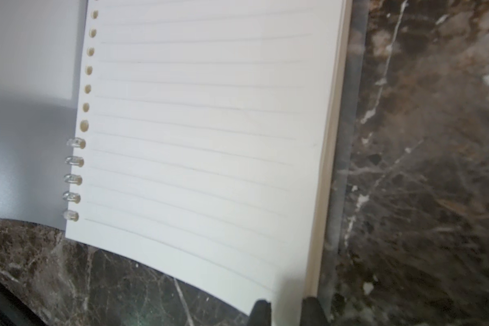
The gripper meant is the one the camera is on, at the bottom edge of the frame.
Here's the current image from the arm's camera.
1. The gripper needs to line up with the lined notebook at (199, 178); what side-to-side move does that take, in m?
0.041 metres left, approximately.
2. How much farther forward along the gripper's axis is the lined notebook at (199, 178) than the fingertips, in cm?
4.5 centimetres in the pointing direction.
